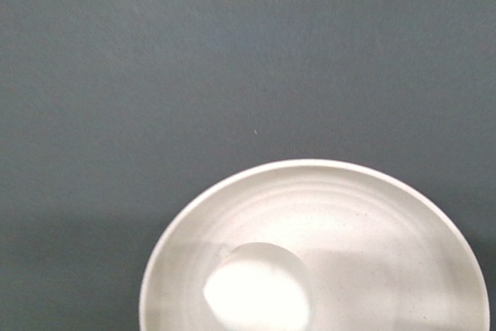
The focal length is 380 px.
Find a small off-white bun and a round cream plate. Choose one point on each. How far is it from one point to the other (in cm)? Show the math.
Small off-white bun: pixel (259, 296), depth ≈ 14.2 cm
Round cream plate: pixel (393, 277), depth ≈ 23.2 cm
Difference across the image ≈ 7.3 cm
Depth difference = 23.2 - 14.2 = 9.0 cm
Distance = √(difference across the image² + depth difference²) = √(7.3² + 9.0²) = 11.6 cm
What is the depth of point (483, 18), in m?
0.196
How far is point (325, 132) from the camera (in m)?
0.215
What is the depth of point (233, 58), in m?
0.208
